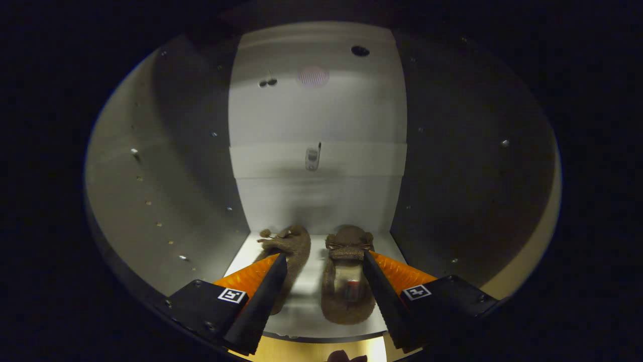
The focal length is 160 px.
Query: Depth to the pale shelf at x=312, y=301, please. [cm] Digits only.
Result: 20.0
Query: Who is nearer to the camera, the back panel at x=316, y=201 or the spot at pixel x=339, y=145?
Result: spot at pixel x=339, y=145
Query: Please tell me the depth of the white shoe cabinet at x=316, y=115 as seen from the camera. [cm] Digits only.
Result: 26.6
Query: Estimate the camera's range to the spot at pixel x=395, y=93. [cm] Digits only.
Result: 24.2
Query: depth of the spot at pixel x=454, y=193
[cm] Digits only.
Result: 16.4
